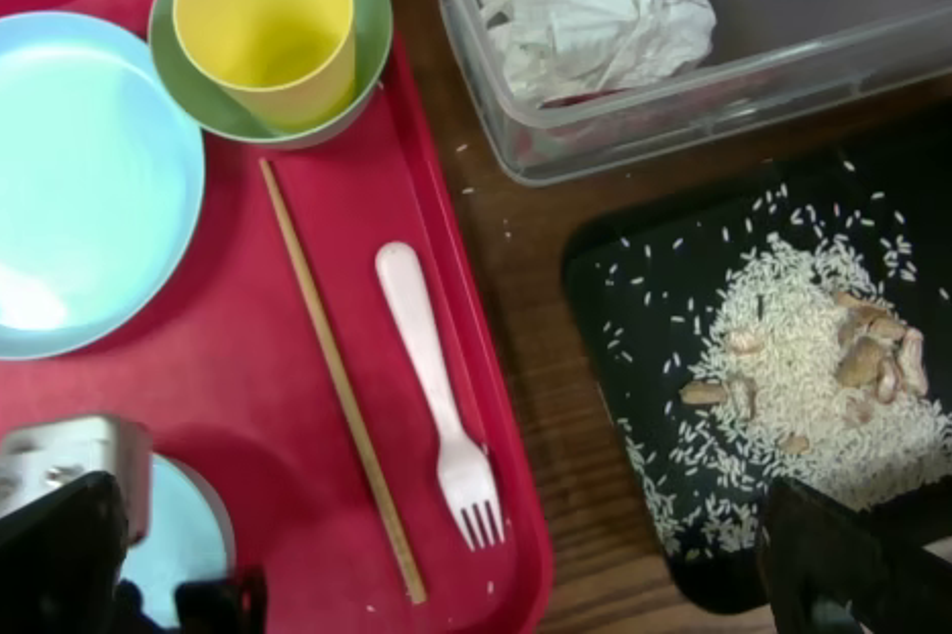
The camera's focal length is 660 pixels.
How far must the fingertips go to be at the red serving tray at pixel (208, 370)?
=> 10.8 inches
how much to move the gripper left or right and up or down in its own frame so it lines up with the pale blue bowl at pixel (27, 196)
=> Left 8.8 inches and down 1.7 inches
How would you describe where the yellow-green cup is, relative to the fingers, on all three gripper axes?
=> Left 3.3 inches, up 2.0 inches and forward 9.9 inches
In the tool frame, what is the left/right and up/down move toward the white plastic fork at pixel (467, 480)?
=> Right 0.5 inches and down 6.1 inches
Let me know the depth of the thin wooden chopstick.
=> 13.0 inches
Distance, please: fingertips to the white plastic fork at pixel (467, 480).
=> 9.3 inches
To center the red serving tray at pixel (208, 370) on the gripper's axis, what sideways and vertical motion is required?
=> Left 4.8 inches and down 4.7 inches
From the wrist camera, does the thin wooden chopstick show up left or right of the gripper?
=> Left
